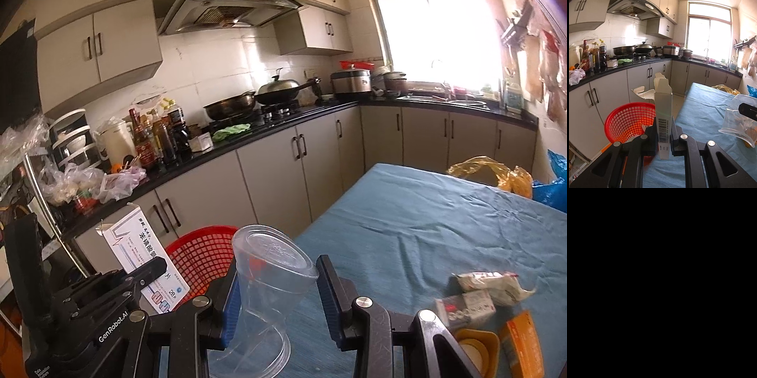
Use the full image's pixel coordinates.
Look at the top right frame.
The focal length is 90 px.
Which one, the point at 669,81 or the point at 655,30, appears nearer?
the point at 655,30

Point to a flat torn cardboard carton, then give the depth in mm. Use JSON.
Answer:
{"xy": [663, 110], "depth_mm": 72}

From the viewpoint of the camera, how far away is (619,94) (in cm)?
77.8

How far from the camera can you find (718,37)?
1504 millimetres

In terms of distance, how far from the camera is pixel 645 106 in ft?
1.12

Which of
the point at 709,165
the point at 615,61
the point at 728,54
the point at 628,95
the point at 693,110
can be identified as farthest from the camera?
the point at 728,54

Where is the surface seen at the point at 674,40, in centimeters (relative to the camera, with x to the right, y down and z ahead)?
(30.1, -137.1, 197.8)

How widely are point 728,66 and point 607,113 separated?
2.33 metres

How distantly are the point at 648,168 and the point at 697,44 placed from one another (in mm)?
2372

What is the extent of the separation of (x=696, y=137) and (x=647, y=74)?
1.01 meters

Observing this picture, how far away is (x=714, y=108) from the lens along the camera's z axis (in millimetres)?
351

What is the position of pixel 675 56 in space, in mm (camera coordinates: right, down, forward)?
(244, -760, 1669)

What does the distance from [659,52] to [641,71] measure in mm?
1165

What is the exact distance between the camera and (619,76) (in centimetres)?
71.3

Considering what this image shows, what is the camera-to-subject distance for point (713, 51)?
1711 mm

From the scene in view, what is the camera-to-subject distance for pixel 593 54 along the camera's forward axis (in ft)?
1.62

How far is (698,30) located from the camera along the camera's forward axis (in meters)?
1.67

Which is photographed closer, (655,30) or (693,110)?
(693,110)
